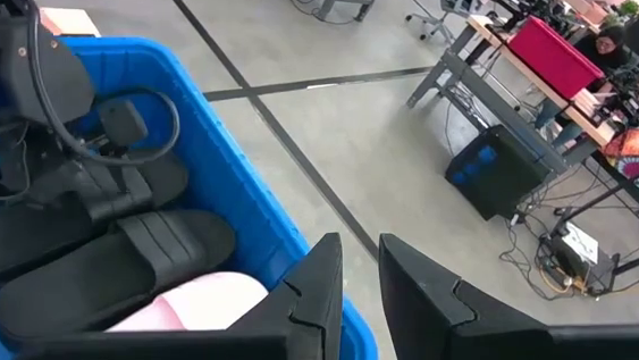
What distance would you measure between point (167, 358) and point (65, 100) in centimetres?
34.1

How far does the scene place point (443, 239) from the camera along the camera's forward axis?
7.278ft

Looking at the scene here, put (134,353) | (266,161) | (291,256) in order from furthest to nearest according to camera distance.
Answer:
(266,161)
(291,256)
(134,353)

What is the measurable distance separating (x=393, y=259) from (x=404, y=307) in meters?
0.012

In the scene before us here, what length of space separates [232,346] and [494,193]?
272.3cm

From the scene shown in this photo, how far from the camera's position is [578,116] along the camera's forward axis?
2231 mm

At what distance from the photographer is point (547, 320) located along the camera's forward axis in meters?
2.183

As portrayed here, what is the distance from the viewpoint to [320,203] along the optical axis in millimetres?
1951

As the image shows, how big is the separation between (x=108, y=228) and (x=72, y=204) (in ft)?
0.194

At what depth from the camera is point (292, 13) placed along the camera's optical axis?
10.237ft

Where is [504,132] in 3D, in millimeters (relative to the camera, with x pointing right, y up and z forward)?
(1218, 314, 2373)

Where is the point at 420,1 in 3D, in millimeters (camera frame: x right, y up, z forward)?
(1315, 2314, 4748)

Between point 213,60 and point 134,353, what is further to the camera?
point 213,60

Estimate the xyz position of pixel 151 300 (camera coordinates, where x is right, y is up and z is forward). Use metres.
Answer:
(-0.198, -0.142, 0.439)

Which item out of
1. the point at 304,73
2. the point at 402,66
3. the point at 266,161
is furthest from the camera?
the point at 402,66

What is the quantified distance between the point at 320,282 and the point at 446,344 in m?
0.025

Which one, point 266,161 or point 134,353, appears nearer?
point 134,353

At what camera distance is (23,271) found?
44.1 centimetres

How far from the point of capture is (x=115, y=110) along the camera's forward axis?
39.8 cm

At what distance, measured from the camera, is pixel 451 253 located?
2.170m

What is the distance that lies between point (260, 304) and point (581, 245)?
3.390 metres

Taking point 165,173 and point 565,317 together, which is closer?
point 165,173

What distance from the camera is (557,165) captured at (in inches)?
92.02
